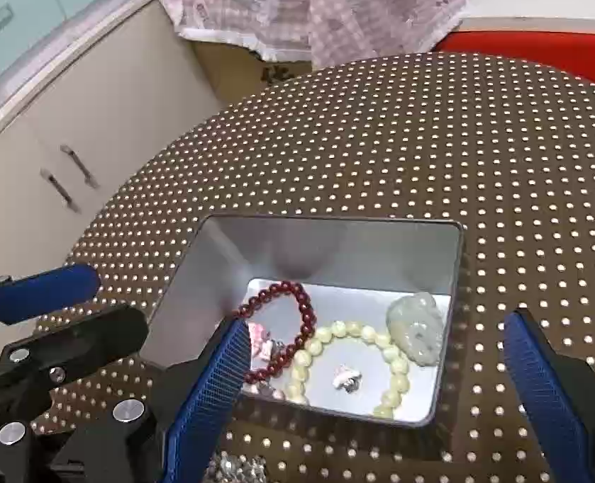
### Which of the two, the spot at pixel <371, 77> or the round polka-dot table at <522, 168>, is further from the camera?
That's the spot at pixel <371, 77>.

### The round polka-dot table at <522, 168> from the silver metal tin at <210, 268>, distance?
My estimate is 220 millimeters.

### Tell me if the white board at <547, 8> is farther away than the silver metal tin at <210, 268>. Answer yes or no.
yes

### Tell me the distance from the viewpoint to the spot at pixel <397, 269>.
About 229 millimeters from the camera.

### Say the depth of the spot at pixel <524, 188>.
It's 265 millimeters away.

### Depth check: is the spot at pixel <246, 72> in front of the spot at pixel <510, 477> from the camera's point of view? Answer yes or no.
no

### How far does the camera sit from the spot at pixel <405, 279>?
Its depth is about 233 millimeters.

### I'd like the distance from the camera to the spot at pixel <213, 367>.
About 96 millimeters.

